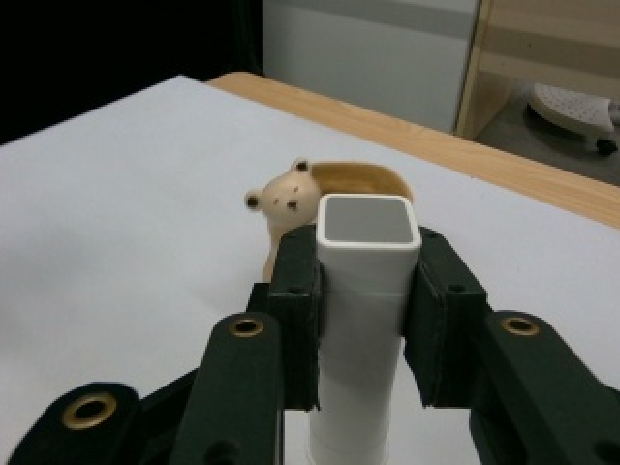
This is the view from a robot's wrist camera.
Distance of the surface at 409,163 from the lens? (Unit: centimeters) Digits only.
38.4

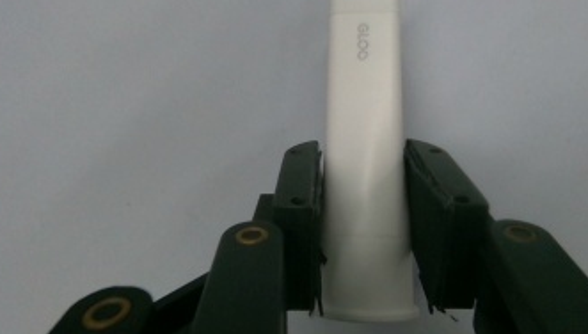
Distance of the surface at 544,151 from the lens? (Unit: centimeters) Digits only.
11.0

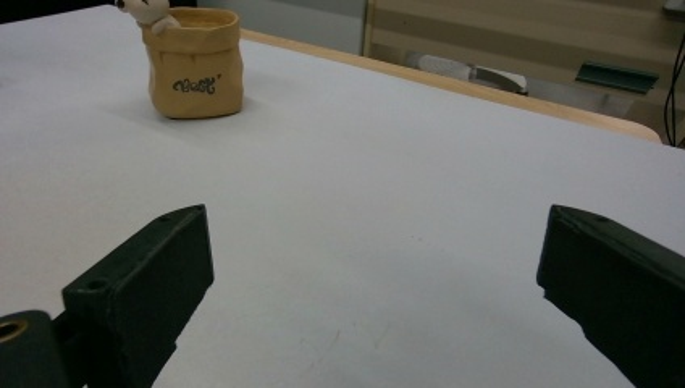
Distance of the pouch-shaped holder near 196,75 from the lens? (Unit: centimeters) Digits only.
28.2

